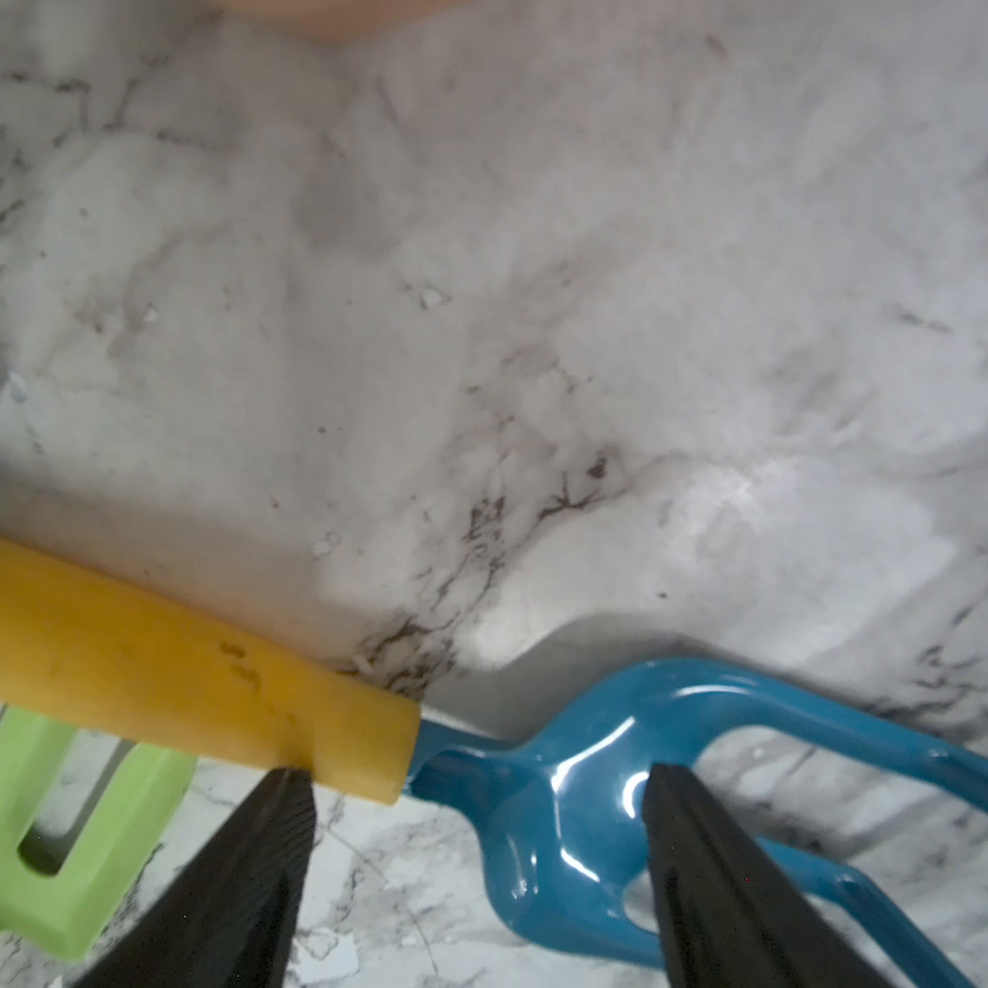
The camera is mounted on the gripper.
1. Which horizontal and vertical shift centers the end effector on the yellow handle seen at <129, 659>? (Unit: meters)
0.058 m left and 0.020 m up
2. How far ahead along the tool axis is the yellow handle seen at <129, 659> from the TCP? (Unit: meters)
0.011 m
